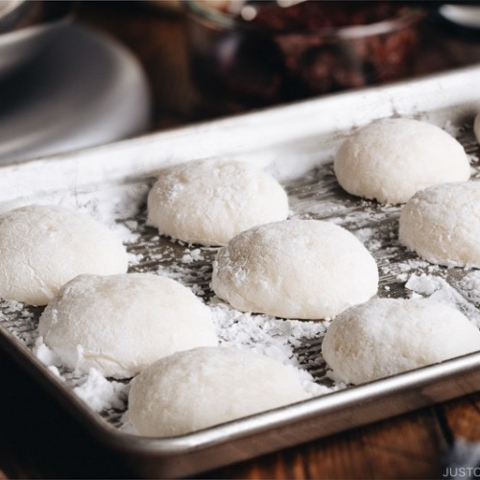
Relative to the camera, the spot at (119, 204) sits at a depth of 0.552 metres.
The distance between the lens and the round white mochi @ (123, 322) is 0.454 metres.
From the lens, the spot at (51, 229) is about 0.505 metres away.
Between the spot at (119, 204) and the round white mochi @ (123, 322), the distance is 0.107 metres.
